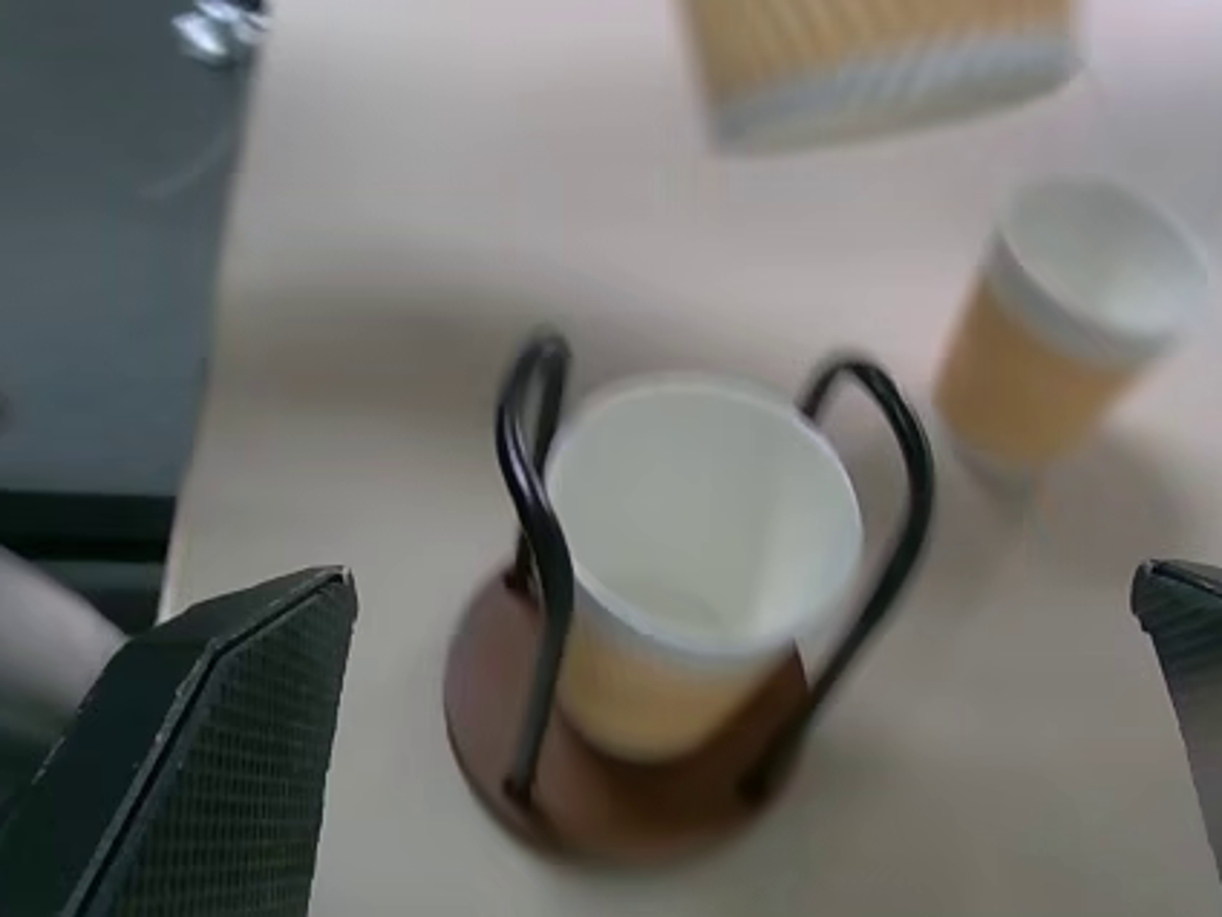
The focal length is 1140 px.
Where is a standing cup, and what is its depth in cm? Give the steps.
Pixel: (1067, 335)
Edge pixels: (966, 455), (1143, 202)
Size in pixels = √((1143 − 966)² + (455 − 202)²) = 309 px
Physical size ≈ 10.1 cm
Depth = focal length × physical size / size in pixels = 1140 × 10.1 / 309 = 37.3 cm
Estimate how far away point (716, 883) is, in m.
0.300
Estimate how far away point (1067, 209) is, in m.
0.361
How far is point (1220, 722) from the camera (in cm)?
9.0
